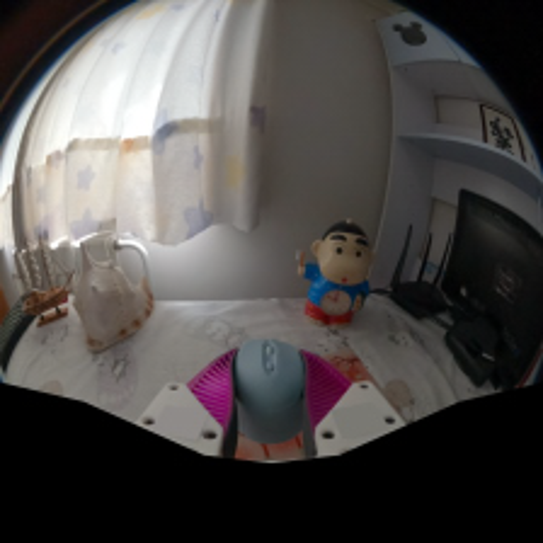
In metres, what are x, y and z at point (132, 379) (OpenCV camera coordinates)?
(-0.229, 0.178, 0.254)

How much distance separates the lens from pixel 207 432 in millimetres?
64

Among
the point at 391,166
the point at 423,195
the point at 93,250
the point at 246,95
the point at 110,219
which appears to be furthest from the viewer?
the point at 423,195

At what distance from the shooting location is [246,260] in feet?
2.314

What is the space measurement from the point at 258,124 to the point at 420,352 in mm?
659

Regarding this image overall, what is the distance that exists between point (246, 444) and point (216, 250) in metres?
0.571

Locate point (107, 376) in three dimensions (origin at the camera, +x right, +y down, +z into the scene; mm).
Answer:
(-278, 180, 237)

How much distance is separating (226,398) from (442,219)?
952 mm

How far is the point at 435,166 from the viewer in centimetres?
58.6

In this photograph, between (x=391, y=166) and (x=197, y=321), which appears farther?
(x=391, y=166)

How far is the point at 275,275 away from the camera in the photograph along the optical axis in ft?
2.454

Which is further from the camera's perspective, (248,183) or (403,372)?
(248,183)

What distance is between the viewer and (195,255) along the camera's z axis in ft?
2.178

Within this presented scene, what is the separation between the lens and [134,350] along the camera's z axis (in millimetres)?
310

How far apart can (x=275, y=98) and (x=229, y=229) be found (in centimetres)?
45.0

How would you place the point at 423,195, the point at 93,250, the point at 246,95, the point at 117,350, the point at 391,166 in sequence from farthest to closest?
1. the point at 423,195
2. the point at 391,166
3. the point at 93,250
4. the point at 246,95
5. the point at 117,350

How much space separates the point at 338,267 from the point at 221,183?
0.402 metres

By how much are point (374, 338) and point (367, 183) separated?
20.90 inches

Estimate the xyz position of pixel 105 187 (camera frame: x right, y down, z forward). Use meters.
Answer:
(-0.537, -0.268, 0.480)

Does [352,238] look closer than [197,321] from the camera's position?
Yes

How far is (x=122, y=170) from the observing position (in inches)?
16.17

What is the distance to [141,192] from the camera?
45.8 cm

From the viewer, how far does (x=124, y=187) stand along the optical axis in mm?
439
